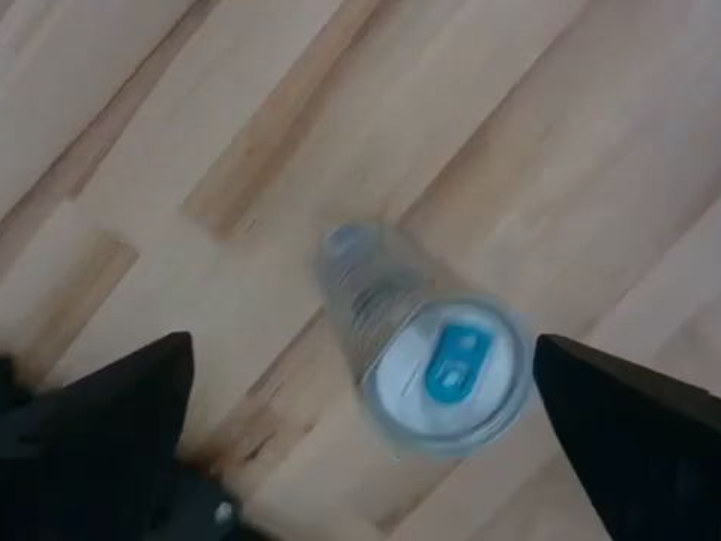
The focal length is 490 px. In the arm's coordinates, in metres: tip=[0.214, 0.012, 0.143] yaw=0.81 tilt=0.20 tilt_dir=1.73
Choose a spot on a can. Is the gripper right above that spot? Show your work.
Can: at (436, 343)
Going straight down, the gripper lands at: (314, 257)
Error right in the picture ≈ 0.023 m
Error up in the picture ≈ -0.005 m
Picture right, in the arm's axes = (cos(yaw), sin(yaw)) = (cos(0.81), sin(0.81)) = (0.689, 0.724)
Picture up, in the arm's axes = (-sin(yaw), cos(yaw)) = (-0.724, 0.689)
Move = error right × picture right + error up × picture up = 0.023 × (0.689, 0.724) + (-0.005) × (-0.724, 0.689) = (0.019, 0.013) m
Target = tip + move = (0.214, 0.012) + (0.019, 0.013) = (0.233, 0.025) m
Distance to move = √(0.019² + 0.013²) = 0.023 m
Lined up (within 0.02 m)? 0.023 ≥ 0.02, so no
